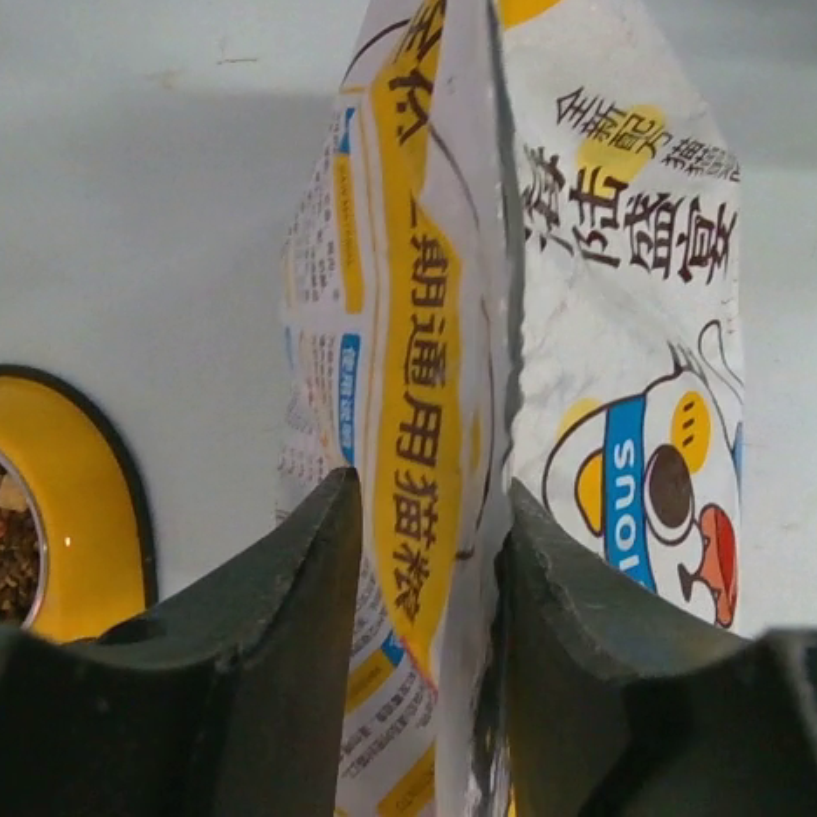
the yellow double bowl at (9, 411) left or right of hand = left
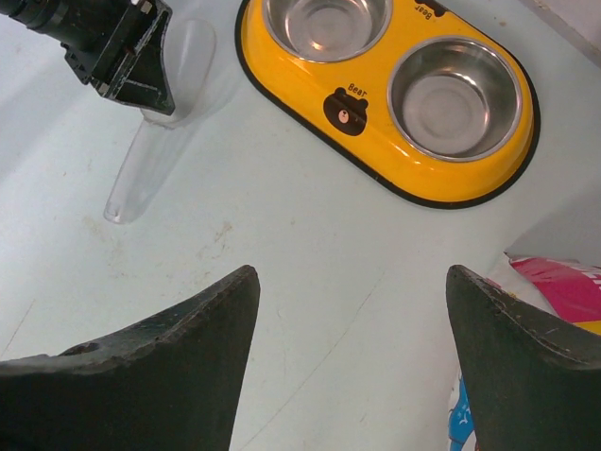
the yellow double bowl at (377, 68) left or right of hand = right
